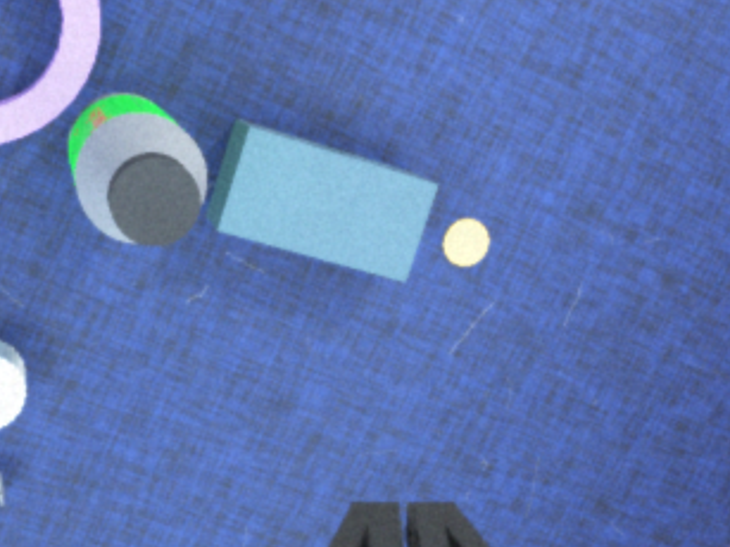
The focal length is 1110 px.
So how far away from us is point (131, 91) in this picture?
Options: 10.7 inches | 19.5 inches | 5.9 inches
19.5 inches
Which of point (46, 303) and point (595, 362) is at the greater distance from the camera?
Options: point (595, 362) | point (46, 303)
point (595, 362)
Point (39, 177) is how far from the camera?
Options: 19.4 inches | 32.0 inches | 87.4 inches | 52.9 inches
19.4 inches
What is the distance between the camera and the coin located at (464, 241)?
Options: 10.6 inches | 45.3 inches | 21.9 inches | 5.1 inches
21.9 inches
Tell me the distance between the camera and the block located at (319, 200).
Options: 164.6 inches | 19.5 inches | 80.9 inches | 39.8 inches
19.5 inches
